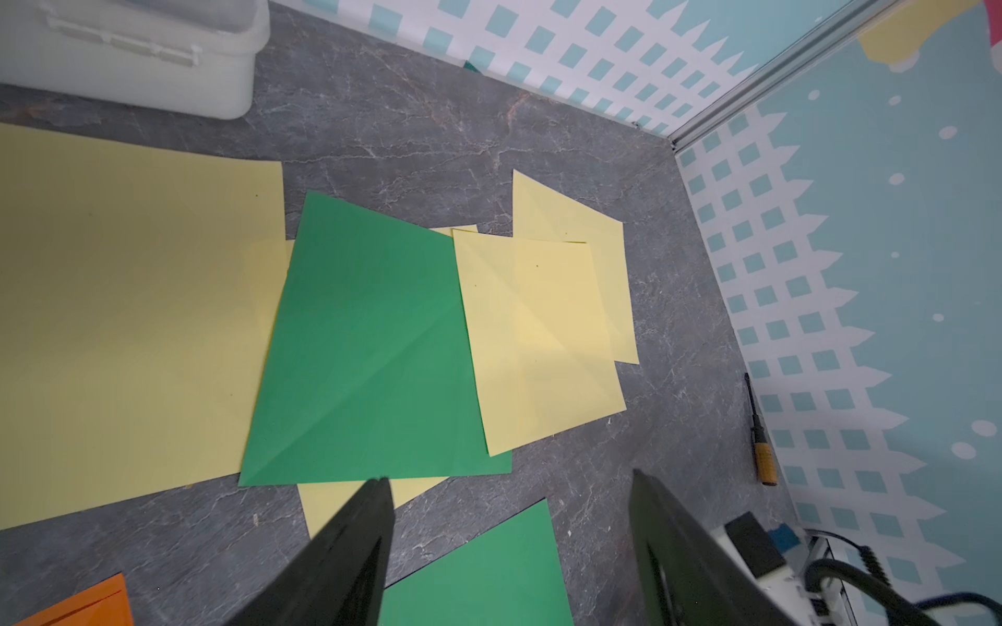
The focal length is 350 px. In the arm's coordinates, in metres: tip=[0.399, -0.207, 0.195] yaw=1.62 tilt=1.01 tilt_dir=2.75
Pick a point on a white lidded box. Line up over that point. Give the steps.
White lidded box: pixel (135, 53)
Spot straight below the gripper: (356, 479)
Gap right in the picture ≈ -0.150 m
Gap up in the picture ≈ 0.189 m
Picture right, in the arm's axes = (cos(yaw), sin(yaw)) = (cos(1.62), sin(1.62)) = (-0.049, 0.999)
Picture up, in the arm's axes = (-sin(yaw), cos(yaw)) = (-0.999, -0.049)
Move = gap right · picture right + gap up · picture up = -0.150 · (-0.049, 0.999) + 0.189 · (-0.999, -0.049) = (-0.181, -0.159) m
New position = tip + move = (0.399, -0.207) + (-0.181, -0.159) = (0.218, -0.366) m
Distance to move = √((-0.181)² + (-0.159)²) = 0.241 m
Lined up before moving (within 0.02 m)? 0.241 ≥ 0.02, so no
